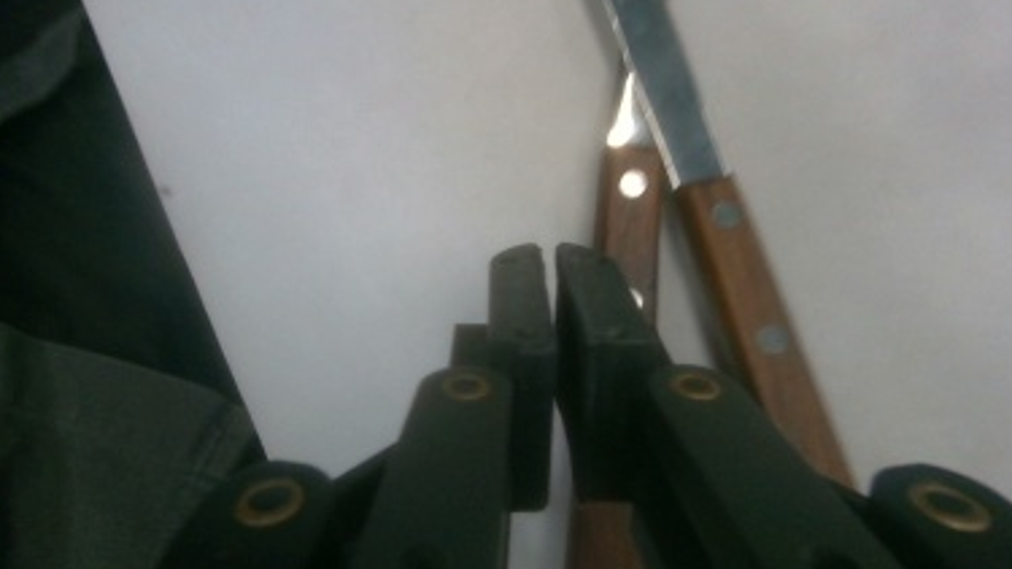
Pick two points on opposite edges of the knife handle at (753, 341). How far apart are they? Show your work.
Real size ≈ 1.0 cm
Opposite edges: (733, 349), (791, 327)
Size in the image = sqrt((791 - 733)^2 + (349 - 327)^2) = 62 px
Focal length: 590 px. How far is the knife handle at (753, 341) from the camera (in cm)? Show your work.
Depth = focal length * real size / size in the image = 590 * 1.0 / 62 = 9.5 cm
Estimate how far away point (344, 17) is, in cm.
15.3
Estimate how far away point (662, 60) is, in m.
0.14
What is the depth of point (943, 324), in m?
0.13
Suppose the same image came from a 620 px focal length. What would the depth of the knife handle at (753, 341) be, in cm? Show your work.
Depth = focal length * real size / size in the image = 620 * 1.0 / 62 = 10.0 cm
